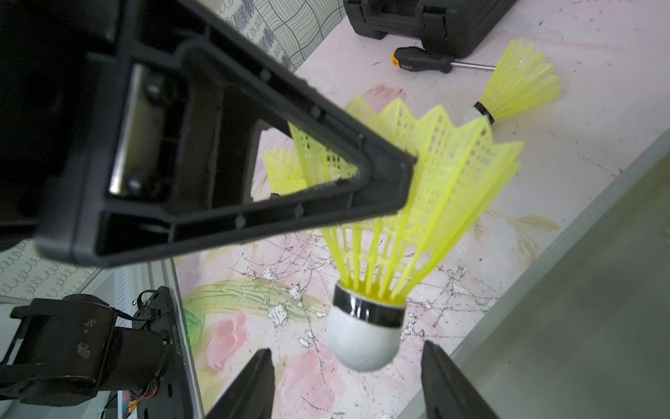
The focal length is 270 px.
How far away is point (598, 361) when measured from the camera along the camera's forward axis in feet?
0.549

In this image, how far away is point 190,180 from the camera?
7.3cm

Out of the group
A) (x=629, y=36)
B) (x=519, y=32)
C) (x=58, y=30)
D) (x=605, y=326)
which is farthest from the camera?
(x=519, y=32)

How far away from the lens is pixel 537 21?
30.3 centimetres

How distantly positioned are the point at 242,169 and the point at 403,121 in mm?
65

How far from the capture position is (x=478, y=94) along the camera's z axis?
30.1 cm

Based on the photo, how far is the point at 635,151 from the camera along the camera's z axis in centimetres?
20.6

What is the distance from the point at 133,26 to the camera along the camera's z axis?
6.0 cm

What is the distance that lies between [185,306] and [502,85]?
0.469 meters

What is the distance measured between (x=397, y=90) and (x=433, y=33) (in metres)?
0.073

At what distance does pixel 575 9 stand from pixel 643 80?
118mm

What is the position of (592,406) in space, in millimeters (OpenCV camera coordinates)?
(160, 115, 161)

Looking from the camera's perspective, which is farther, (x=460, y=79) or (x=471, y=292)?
(x=460, y=79)

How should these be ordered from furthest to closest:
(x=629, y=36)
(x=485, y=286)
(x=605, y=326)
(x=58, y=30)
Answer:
(x=629, y=36)
(x=485, y=286)
(x=605, y=326)
(x=58, y=30)

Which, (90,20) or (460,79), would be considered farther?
(460,79)

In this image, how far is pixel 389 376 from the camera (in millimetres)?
227

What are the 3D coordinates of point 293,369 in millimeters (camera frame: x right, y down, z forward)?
(-42, 151, 273)

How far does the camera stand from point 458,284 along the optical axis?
0.756 ft

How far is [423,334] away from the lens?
22.8 centimetres

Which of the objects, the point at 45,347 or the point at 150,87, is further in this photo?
the point at 45,347

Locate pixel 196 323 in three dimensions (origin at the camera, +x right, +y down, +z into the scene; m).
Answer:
(-0.186, 0.143, 0.369)

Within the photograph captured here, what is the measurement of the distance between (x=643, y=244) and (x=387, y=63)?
34.8cm

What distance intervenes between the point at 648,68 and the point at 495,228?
187 millimetres
